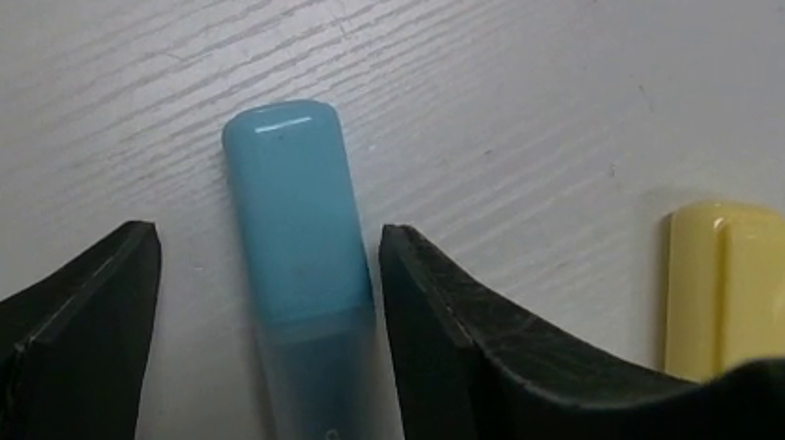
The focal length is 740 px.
- Does the hand's line of travel pass the blue-capped highlighter near (287, 165) at a distance of 2 inches or less? (yes/no)
- Yes
- Sideways adjustment for the yellow highlighter near (733, 251)?
- 4 inches right
- What's the z-distance of the blue-capped highlighter near (287, 165) from the camera?
- 5 inches
